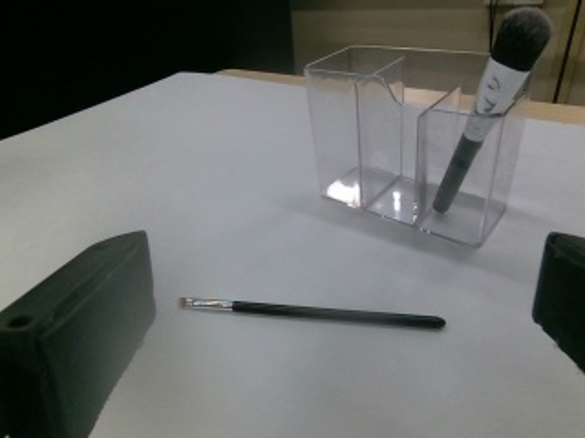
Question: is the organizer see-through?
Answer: yes, it's clear

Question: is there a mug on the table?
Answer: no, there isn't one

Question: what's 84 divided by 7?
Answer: 12

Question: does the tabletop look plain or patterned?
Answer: plain

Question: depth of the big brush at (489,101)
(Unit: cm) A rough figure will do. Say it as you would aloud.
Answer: nineteen centimetres

